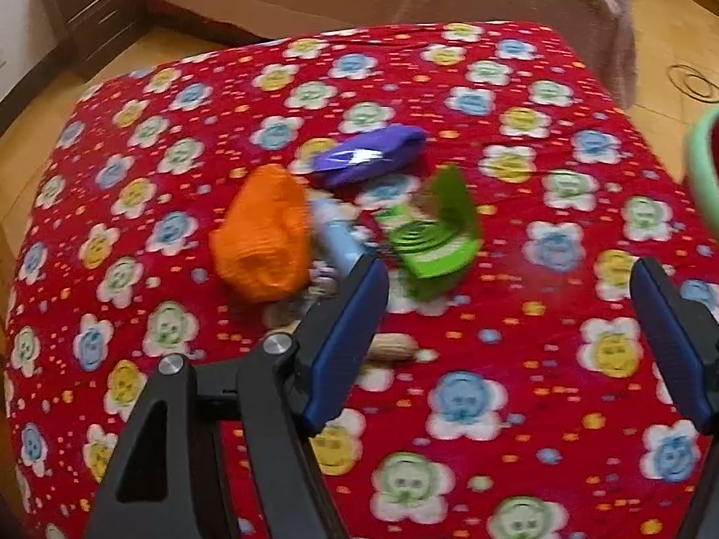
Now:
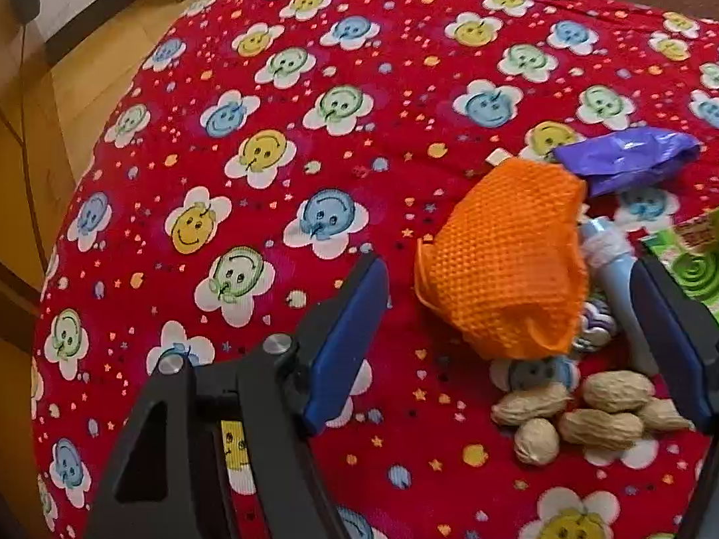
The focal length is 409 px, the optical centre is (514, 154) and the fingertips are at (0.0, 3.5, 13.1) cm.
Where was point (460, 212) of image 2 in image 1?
[232, 208]
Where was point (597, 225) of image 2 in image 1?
[326, 205]
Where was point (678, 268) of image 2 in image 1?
[399, 231]
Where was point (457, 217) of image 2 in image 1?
[230, 211]
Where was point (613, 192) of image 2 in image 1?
[353, 181]
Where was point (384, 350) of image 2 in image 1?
[201, 308]
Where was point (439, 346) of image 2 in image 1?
[232, 302]
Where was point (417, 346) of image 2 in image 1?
[219, 303]
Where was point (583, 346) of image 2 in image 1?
[317, 292]
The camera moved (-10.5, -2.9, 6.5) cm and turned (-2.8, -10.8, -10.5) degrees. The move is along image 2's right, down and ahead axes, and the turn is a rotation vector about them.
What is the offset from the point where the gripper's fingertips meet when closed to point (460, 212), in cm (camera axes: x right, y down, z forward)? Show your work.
In image 1: (232, 208)
Lens distortion: too large to triangulate
Depth ≈ 15.9 cm
Right of the camera = (x − centre x) × depth / focal length = (460 − 514) × 15.9 / 409 = -2.1 cm
Down from the camera = (y − centre y) × depth / focal length = (212 − 154) × 15.9 / 409 = 2.3 cm
Offset = (right, down, depth) − fingertips = (-2.1, 2.3, 15.9) − (0.0, 3.5, 13.1) = (-2.1, -1.2, 2.8) cm
Would the fingertips close on that exact spot? no
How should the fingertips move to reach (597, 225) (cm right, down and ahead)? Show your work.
In image 1: (326, 205)
Lens distortion: too large to triangulate
Depth ≈ 16.4 cm
Right of the camera = (x − centre x) × depth / focal length = (597 − 514) × 16.4 / 409 = 3.3 cm
Down from the camera = (y − centre y) × depth / focal length = (225 − 154) × 16.4 / 409 = 2.8 cm
Offset = (right, down, depth) − fingertips = (3.3, 2.8, 16.4) − (0.0, 3.5, 13.1) = (3.3, -0.7, 3.3) cm
Would the fingertips close on that exact spot? no
